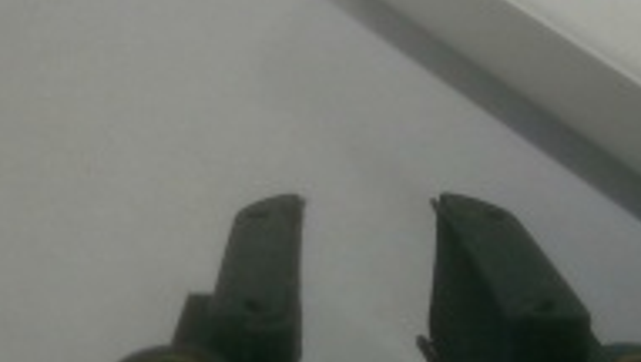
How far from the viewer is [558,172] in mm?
160

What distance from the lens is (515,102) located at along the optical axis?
167 mm

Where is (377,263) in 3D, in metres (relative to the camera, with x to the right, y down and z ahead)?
(0.012, 0.018, 0.155)

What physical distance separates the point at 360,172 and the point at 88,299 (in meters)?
0.066

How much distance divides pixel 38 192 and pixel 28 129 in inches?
0.70

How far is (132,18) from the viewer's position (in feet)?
0.612

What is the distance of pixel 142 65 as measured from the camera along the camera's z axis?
181mm

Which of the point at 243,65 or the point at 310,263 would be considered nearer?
the point at 310,263

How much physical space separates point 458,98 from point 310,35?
3.9 centimetres

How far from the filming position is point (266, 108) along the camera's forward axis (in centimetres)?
17.2

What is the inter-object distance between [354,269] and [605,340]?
0.171 ft

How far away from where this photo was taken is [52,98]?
0.179 m

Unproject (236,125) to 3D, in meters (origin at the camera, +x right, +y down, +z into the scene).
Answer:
(-0.020, -0.013, 0.171)

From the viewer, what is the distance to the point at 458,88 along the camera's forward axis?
170 millimetres

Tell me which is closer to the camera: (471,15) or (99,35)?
(471,15)

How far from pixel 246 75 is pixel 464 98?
5.2cm

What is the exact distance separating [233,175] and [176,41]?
0.041 m

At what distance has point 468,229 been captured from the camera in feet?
0.301

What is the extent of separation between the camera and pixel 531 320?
0.073m

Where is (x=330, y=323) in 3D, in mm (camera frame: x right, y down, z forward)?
(2, 30, 150)
